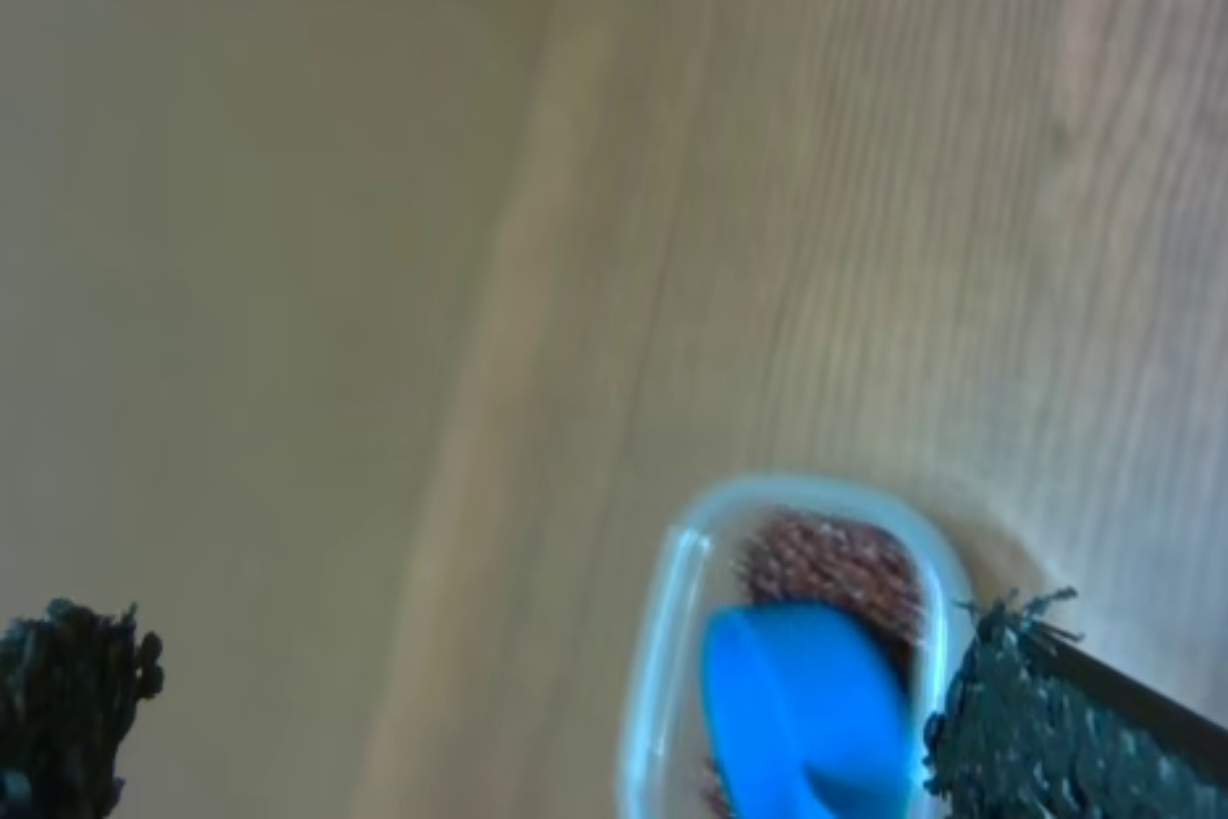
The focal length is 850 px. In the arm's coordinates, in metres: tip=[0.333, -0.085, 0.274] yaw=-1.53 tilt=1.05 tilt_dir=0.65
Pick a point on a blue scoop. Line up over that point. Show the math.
Blue scoop: at (804, 696)
Going straight down, the gripper lands at: (1155, 661)
Offset right in the picture ≈ -0.079 m
Offset up in the picture ≈ -0.011 m
Picture right, in the arm's axes = (cos(yaw), sin(yaw)) = (cos(-1.53), sin(-1.53)) = (0.041, -0.999)
Picture up, in the arm's axes = (-sin(yaw), cos(yaw)) = (0.999, 0.041)
Move = offset right × picture right + offset up × picture up = -0.079 × (0.041, -0.999) + (-0.011) × (0.999, 0.041) = (-0.014, 0.078) m
New position = tip + move = (0.333, -0.085) + (-0.014, 0.078) = (0.319, -0.007) m
Distance to move = √((-0.014)² + 0.078²) = 0.079 m
Already lined up (within 0.02 m)? 0.079 ≥ 0.02, so no
